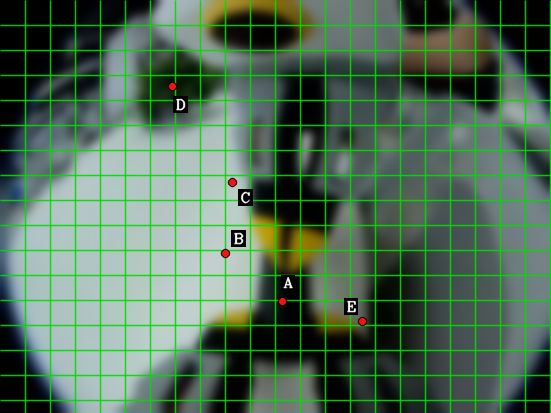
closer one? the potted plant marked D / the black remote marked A Should be the black remote.
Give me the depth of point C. Point C sits about 23.8 cm away.
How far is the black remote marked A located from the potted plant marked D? Roughly 63.5 cm.
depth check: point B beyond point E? Yep.
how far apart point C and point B Roughly 11.5 cm in a straight line.
